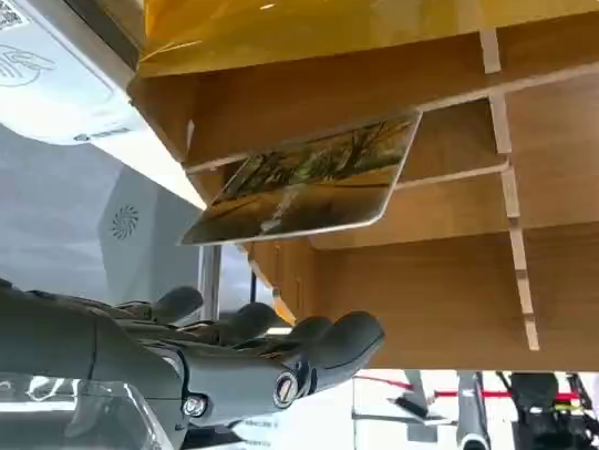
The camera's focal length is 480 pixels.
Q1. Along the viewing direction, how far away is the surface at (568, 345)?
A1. 207 mm

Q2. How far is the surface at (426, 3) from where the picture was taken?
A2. 113 mm

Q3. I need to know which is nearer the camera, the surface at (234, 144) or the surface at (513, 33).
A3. the surface at (513, 33)

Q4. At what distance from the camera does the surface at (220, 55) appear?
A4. 133 mm

